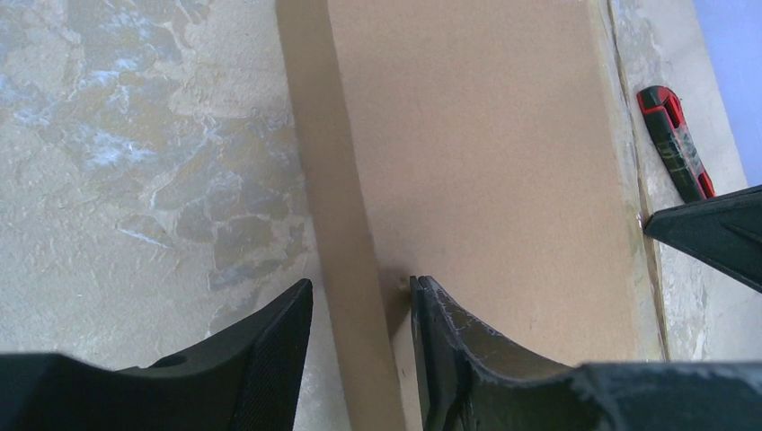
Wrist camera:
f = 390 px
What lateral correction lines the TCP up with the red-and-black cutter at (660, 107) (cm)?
Close to 25.4 centimeters right.

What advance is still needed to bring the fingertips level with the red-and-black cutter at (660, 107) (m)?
Close to 0.222 meters.

